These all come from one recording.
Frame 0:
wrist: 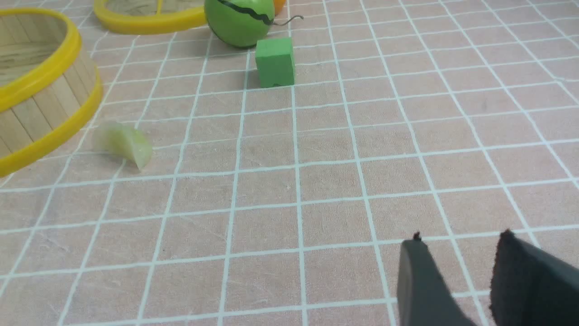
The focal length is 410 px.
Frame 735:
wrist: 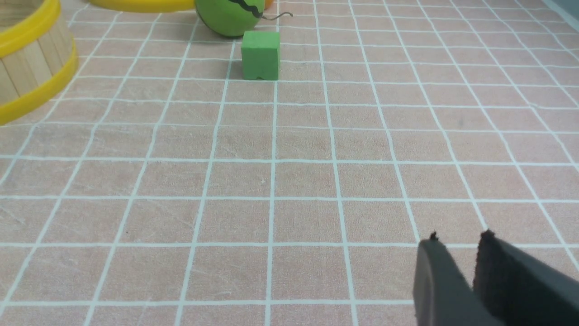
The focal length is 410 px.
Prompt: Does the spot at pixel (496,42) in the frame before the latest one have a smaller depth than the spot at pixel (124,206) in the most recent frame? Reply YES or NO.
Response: NO

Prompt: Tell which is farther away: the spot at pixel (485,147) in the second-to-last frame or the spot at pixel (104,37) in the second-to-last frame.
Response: the spot at pixel (104,37) in the second-to-last frame

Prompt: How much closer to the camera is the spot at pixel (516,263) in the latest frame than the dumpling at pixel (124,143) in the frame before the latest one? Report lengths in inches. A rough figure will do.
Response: 10 inches

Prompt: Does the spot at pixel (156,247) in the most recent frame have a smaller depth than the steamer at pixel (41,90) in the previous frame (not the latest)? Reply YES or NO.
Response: YES

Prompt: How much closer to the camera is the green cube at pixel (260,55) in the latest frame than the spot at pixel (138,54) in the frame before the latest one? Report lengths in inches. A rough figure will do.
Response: 4 inches

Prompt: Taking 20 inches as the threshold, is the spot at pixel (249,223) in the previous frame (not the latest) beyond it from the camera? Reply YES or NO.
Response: NO

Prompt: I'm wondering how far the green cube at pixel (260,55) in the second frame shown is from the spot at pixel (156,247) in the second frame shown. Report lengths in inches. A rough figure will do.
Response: 8 inches

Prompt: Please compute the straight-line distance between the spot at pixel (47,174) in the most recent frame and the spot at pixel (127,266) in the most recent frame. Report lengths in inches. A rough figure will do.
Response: 4 inches

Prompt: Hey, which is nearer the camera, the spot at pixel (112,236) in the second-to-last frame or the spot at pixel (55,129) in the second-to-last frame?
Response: the spot at pixel (112,236) in the second-to-last frame

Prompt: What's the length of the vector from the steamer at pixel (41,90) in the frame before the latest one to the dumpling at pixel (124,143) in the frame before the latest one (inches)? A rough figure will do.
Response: 3 inches

